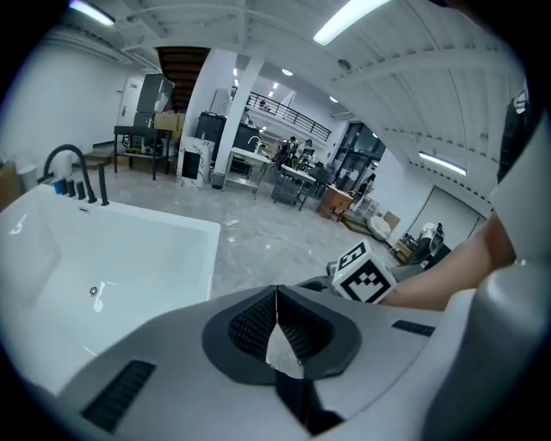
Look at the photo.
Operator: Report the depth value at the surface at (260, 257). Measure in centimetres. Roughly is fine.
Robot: Estimated at 129 centimetres.
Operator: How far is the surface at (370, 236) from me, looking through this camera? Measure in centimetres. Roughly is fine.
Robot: Somewhere near 345 centimetres.
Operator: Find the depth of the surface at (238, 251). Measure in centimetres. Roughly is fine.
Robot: 124 centimetres.
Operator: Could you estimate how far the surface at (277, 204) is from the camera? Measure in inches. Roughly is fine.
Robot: I'd say 107 inches.
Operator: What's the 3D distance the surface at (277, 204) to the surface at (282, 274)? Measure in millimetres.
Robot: Somewhere around 1747 millimetres.
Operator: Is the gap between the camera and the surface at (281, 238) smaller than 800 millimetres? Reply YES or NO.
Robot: NO.
